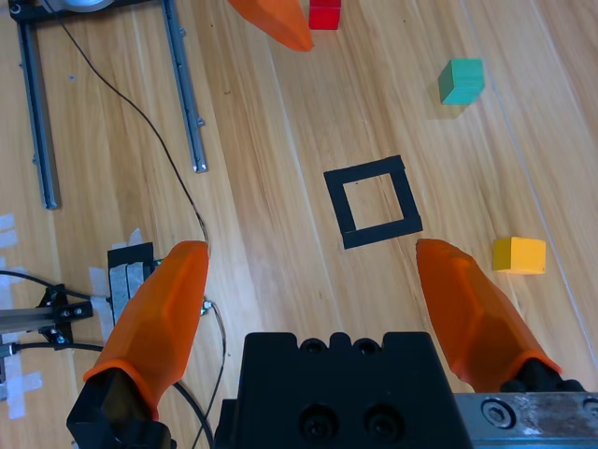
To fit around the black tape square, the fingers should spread 10.1 centimeters.
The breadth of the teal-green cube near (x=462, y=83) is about 5.6 centimeters.
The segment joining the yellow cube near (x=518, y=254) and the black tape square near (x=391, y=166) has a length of 18.1 centimeters.
